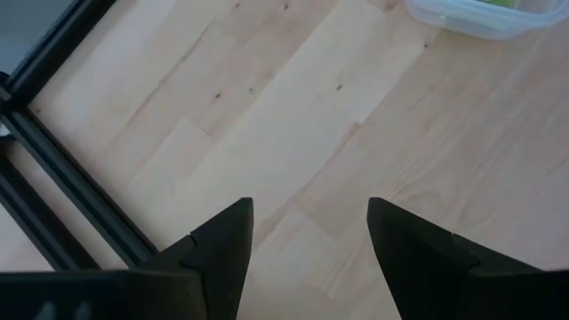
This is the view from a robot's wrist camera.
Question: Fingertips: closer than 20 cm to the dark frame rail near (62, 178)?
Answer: no

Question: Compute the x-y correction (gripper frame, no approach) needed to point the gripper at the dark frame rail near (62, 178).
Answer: left 23.0 cm; down 5.4 cm

